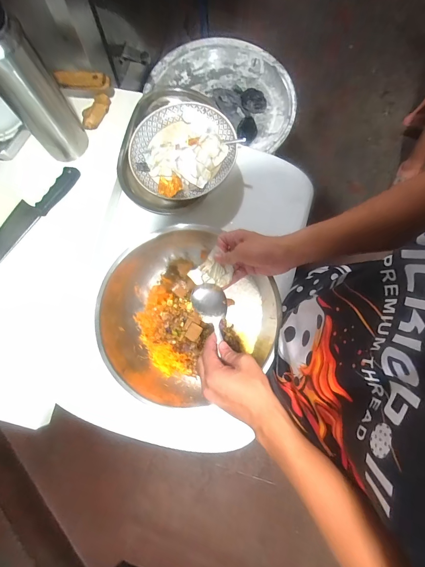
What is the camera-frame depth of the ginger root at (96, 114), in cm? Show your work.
Edge pixels: (108, 96), (84, 127)
Physical size across the line of sight ≈ 8.3 cm
Apparent size = √((108 - 84)² + (127 - 96)²) = 39 px
Focal length ≈ 300 px
Depth = focal length × physical size / apparent size = 300 × 8.3 / 39 = 63.8 cm
